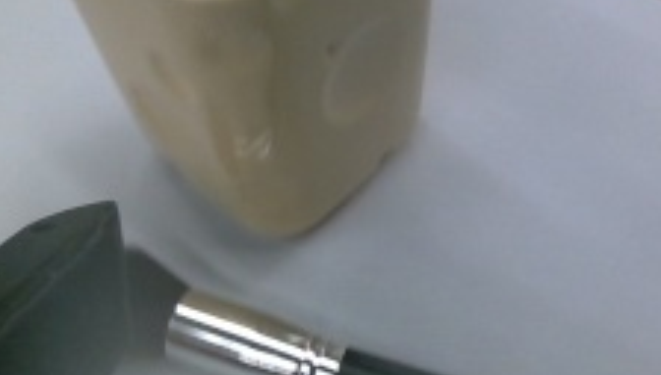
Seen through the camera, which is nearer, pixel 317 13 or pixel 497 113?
pixel 317 13

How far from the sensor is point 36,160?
0.24 meters

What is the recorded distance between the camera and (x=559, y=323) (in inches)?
7.67

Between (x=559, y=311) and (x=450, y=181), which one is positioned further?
(x=450, y=181)

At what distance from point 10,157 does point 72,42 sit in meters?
0.06

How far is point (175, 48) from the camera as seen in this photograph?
14.4 cm

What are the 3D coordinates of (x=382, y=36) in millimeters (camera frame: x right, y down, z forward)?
(14, -40, 171)

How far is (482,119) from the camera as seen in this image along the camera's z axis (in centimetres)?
24.1

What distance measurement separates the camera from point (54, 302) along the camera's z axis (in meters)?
0.07

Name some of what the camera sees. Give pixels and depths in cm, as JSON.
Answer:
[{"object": "cup", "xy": [249, 36], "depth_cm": 13.7}]

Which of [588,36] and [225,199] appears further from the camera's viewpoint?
[588,36]

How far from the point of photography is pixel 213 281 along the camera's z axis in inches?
8.35

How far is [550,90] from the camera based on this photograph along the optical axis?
9.69 inches

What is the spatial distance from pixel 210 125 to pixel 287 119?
0.02 m

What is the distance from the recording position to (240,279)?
21.2cm

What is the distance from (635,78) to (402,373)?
0.15m

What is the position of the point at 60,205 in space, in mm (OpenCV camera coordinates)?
(-95, 6, 233)

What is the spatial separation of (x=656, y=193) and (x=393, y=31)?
116 millimetres
